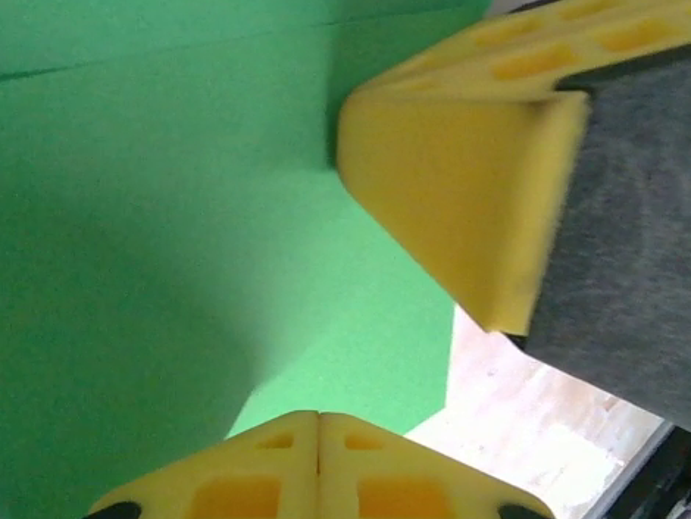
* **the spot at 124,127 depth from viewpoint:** 7cm
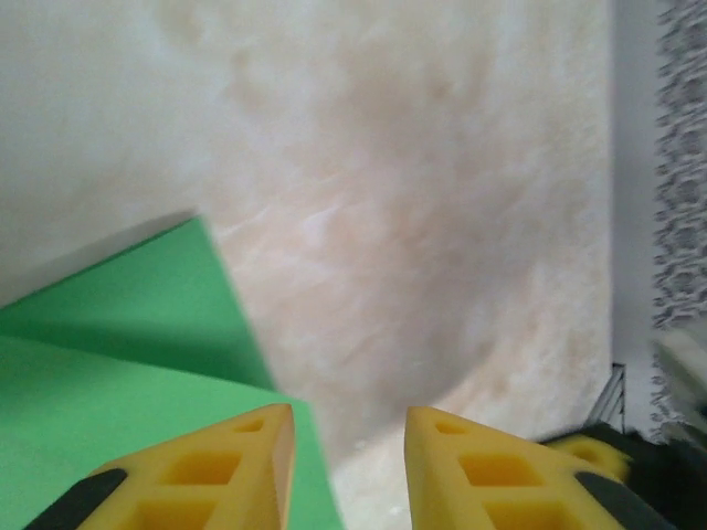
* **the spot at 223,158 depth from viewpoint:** 15cm
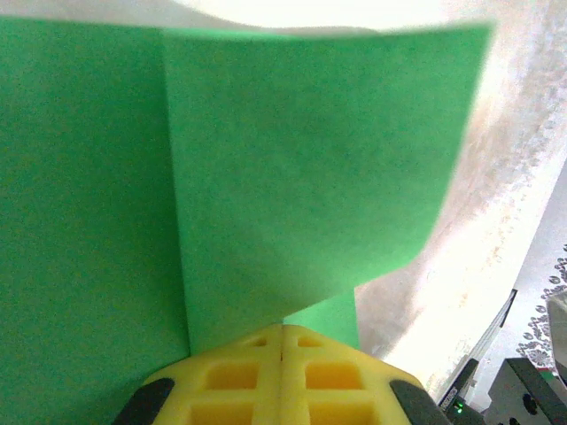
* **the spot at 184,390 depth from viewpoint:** 6cm
